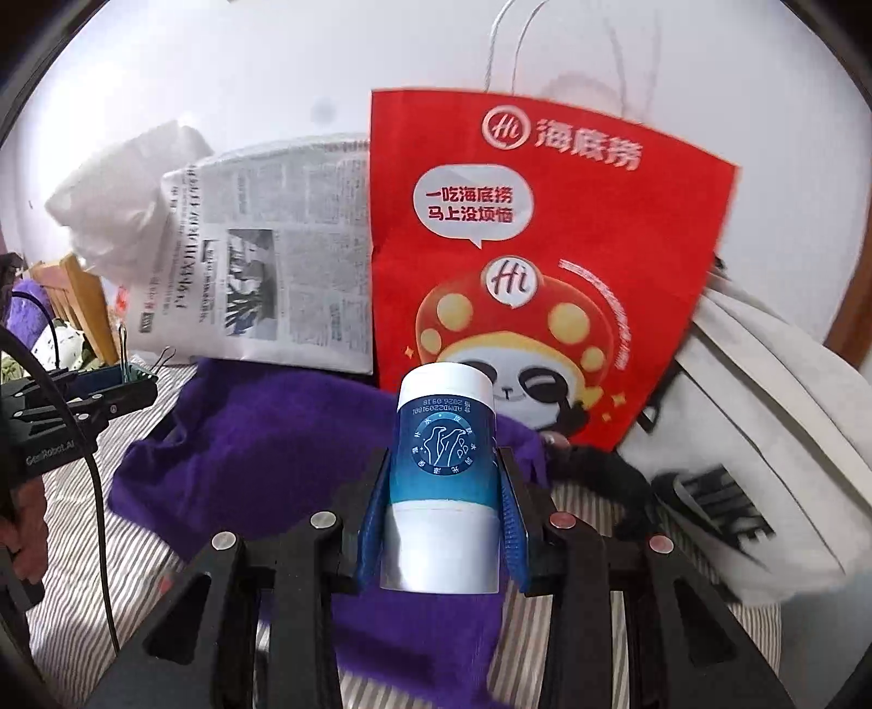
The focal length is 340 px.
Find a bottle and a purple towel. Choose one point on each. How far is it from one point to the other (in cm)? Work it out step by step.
Bottle: at (443, 476), depth ~ 9.0 cm
Purple towel: at (261, 444), depth ~ 27.2 cm
Offset across the image ~ 17.1 cm
Depth offset = 27.2 - 9.0 = 18.2 cm
Total distance = sqrt(offset across the image**2 + depth offset**2) = sqrt(17.1**2 + 18.2**2) = 25.0 cm
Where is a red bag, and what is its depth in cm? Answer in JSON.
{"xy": [543, 240], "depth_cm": 18.7}
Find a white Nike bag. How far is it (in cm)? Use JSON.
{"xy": [715, 434], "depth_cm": 18.0}
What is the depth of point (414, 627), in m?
0.173
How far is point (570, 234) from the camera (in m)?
0.180
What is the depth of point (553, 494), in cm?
26.2
